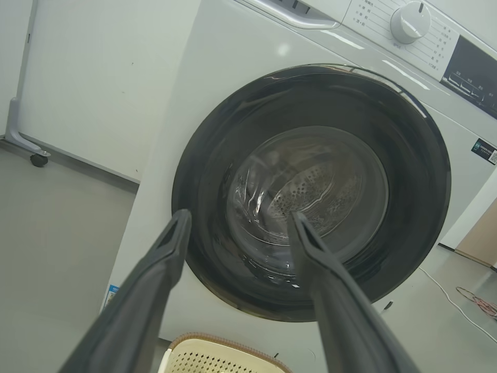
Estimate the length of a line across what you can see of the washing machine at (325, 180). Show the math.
Actual span ≈ 56.8 cm
Opposite edges: (162, 126), (453, 223)
Apparent span = sqrt((453 - 162)^2 + (223 - 126)^2) = 307 px
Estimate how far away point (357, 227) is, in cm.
49.7
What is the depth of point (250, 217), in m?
0.513
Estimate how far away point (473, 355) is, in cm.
113.0
